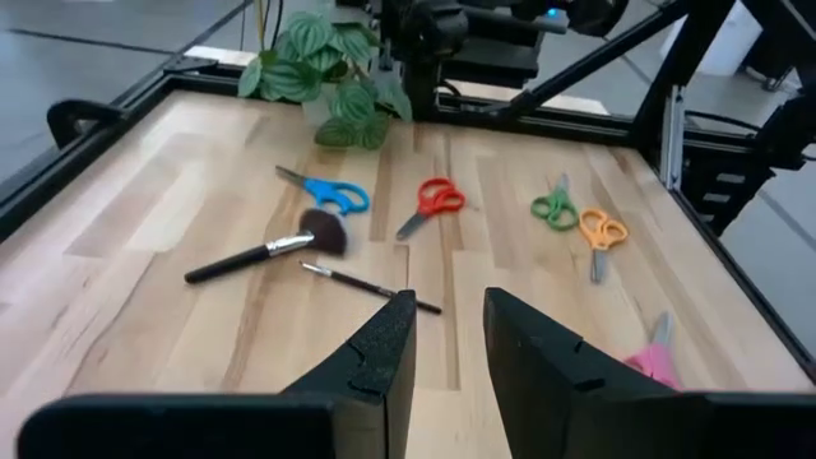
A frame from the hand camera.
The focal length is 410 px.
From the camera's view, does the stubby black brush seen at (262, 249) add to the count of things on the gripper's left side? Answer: yes
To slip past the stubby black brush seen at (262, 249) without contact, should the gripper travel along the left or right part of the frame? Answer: right
